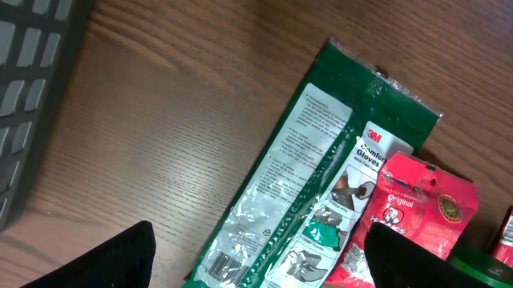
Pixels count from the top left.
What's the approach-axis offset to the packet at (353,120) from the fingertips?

Close to 0.165m.

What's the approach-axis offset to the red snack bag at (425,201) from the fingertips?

Close to 0.130m.

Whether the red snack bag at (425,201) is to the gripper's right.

Yep

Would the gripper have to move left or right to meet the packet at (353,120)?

Pretty sure it's right.

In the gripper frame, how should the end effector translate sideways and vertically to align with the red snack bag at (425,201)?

Move 0.162m to the right and 0.088m down.

